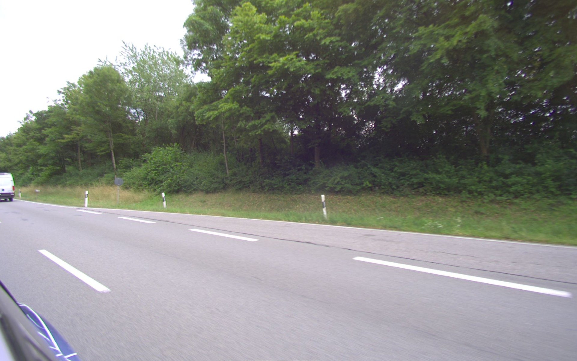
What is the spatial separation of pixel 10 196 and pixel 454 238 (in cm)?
3401

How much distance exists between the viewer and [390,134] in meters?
18.7

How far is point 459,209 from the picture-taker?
474 inches

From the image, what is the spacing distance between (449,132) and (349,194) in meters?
6.64

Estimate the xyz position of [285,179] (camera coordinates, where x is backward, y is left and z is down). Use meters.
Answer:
(-18.68, -0.12, -0.01)

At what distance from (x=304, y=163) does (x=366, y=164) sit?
4.36 metres

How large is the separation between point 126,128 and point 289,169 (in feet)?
102

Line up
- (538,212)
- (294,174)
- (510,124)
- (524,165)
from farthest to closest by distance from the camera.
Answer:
(294,174) > (510,124) > (524,165) > (538,212)

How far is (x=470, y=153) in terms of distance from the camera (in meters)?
15.3

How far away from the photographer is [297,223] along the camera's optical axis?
11.0 metres

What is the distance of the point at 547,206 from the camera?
10668mm

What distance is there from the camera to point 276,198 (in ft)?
59.9

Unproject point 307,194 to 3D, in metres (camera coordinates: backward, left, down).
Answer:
(-17.47, -1.37, 0.86)

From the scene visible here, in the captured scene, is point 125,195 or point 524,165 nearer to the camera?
point 524,165

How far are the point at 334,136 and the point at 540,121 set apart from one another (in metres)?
11.3

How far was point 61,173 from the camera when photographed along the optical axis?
48.6m

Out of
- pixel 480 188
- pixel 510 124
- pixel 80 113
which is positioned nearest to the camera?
pixel 480 188

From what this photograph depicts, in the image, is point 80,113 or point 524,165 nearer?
point 524,165

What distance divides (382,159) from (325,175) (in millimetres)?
3240

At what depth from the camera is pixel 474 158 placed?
15.4 m

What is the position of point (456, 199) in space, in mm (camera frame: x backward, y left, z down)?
(-12899, -7415, 821)

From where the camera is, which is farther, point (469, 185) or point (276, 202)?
point (276, 202)

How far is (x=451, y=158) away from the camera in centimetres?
1467
